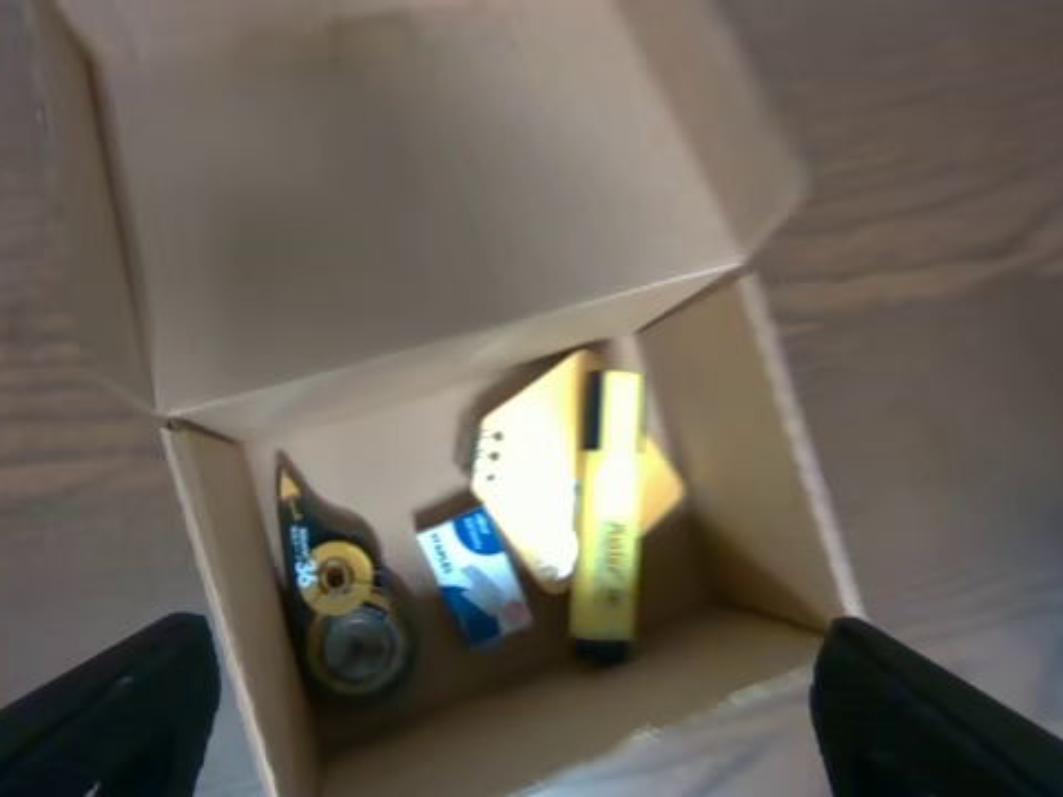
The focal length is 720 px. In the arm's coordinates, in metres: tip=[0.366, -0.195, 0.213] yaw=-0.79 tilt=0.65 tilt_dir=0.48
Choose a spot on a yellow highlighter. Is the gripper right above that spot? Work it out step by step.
Yellow highlighter: at (610, 485)
Where the gripper would land: (395, 557)
Error right in the picture ≈ 0.083 m
Error up in the picture ≈ 0.029 m
Picture right, in the arm's axes = (cos(yaw), sin(yaw)) = (cos(-0.79), sin(-0.79)) = (0.704, -0.710)
Picture up, in the arm's axes = (-sin(yaw), cos(yaw)) = (0.710, 0.704)
Move = error right * picture right + error up * picture up = 0.083 * (0.704, -0.710) + 0.029 * (0.710, 0.704) = (0.079, -0.039) m
Target = tip + move = (0.366, -0.195) + (0.079, -0.039) = (0.445, -0.234) m
Distance to move = sqrt(0.079^2 + (-0.039)^2) = 0.088 m
Lined up (within 0.02 m)? 0.088 >= 0.02, so no
